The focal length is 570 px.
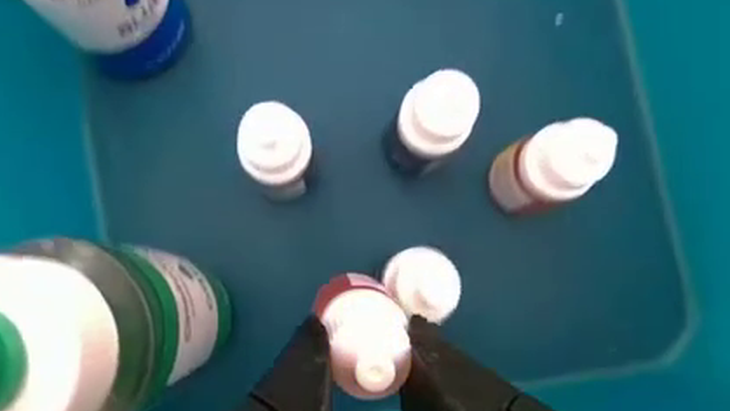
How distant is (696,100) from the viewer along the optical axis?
0.166 metres

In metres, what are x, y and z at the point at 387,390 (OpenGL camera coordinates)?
(0.003, -0.030, -0.090)

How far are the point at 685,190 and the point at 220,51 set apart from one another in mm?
143

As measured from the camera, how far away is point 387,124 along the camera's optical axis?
0.173 m

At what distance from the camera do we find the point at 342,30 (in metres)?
0.178

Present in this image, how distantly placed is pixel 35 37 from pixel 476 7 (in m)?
0.131

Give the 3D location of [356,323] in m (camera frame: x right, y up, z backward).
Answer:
(-0.002, -0.020, -0.094)

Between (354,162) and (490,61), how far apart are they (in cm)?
5.2

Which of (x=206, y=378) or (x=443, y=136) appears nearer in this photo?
(x=443, y=136)

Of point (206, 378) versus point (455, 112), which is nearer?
point (455, 112)

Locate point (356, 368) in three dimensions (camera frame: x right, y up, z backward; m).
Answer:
(-0.002, -0.026, -0.088)

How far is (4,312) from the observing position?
65 mm

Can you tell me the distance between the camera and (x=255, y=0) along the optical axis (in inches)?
6.98

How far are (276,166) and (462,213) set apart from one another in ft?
0.217

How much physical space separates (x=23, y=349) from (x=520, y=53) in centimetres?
16.0

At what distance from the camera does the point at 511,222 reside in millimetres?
172

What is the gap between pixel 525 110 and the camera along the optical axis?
178 mm

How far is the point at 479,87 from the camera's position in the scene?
0.178 metres

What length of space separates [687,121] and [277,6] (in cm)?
12.4

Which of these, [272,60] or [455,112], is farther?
[272,60]

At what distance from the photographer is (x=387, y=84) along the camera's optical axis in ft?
0.578
